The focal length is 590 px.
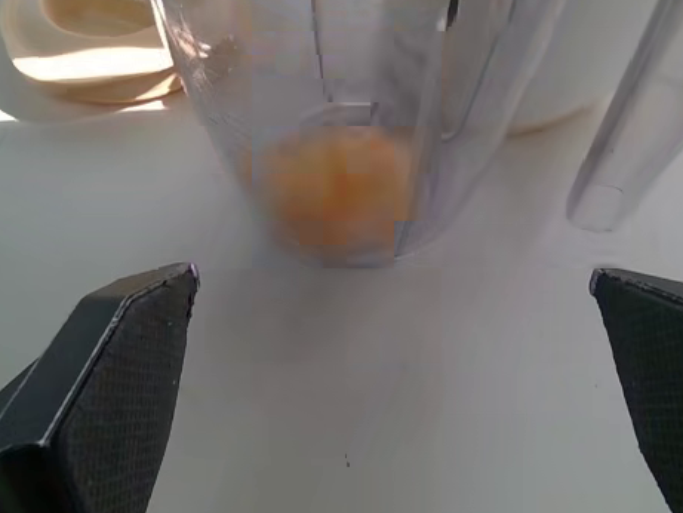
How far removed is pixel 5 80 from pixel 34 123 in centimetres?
4.1

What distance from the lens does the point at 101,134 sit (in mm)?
294

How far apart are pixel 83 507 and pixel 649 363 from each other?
76mm

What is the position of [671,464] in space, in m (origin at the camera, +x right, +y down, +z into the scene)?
(0.044, 0.028, 0.078)

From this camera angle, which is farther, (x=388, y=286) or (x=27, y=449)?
(x=388, y=286)

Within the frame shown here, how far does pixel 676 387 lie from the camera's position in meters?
0.077

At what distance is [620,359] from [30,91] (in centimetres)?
32.1

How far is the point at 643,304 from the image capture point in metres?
0.087

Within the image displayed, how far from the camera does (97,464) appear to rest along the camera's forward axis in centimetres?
6.4

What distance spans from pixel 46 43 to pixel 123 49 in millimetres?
42

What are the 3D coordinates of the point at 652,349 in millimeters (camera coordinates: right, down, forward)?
(45, 13, 84)

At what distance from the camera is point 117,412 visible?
6.9cm

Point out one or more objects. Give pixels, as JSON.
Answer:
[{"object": "jar", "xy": [362, 67]}]

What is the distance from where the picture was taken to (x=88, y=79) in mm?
296

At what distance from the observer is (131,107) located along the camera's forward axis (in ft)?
0.997

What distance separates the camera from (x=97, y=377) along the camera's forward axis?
6.5cm
